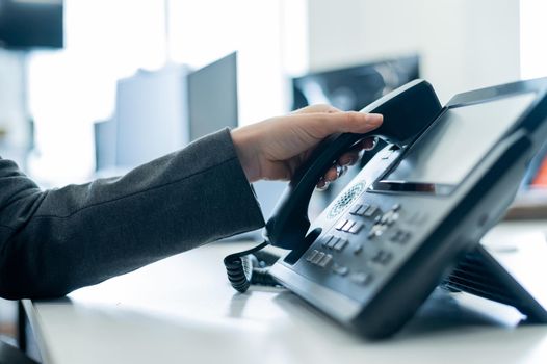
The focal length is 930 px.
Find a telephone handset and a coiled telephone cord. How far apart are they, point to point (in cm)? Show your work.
Telephone handset: pixel (306, 178), depth ≈ 79.4 cm
Coiled telephone cord: pixel (250, 267), depth ≈ 85.4 cm
Gap in the image plane ≈ 9.6 cm
Depth gap = 85.4 - 79.4 = 6.0 cm
Straight-line distance = √(gap in the image plane² + depth gap²) = √(9.6² + 6.0²) = 11.3 cm
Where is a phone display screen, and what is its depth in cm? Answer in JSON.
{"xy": [456, 145], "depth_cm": 67.9}
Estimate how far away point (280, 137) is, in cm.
82.5
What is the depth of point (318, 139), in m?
0.814
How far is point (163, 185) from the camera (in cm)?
76.9
